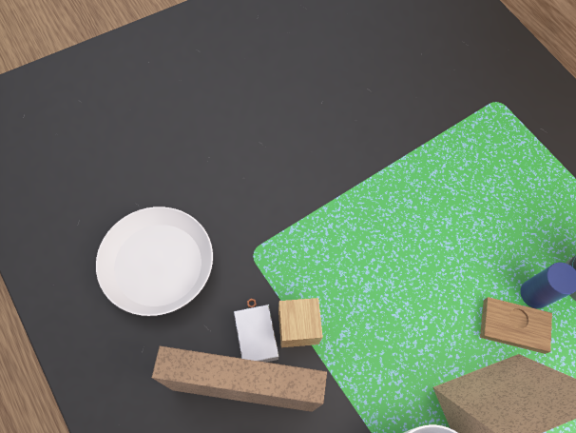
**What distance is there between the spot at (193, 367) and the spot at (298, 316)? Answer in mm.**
140

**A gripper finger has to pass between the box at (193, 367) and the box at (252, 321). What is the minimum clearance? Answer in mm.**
8

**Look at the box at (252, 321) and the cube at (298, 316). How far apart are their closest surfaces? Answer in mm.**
6

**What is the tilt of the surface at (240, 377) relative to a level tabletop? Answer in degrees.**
0

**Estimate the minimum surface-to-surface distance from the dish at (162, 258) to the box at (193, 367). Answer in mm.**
53

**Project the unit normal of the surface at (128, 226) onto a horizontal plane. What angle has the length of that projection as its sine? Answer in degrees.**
53

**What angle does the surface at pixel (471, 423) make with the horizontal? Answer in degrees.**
90

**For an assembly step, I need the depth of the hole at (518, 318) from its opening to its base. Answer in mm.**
4

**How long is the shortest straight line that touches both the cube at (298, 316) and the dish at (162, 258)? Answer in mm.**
87

